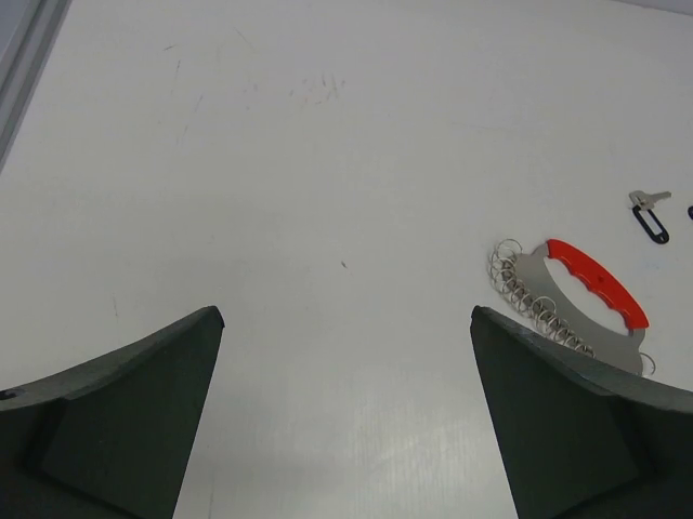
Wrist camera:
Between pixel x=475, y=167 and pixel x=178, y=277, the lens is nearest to pixel x=178, y=277.
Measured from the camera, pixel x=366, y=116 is 43.1 cm away.
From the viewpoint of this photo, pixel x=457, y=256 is 38.8 cm away.
